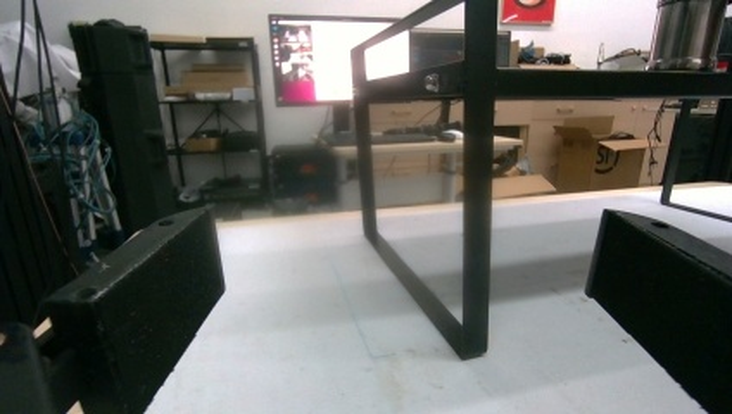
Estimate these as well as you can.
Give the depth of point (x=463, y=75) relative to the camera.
0.16 metres

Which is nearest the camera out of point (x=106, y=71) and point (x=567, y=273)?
point (x=567, y=273)

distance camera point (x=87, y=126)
1.81 metres

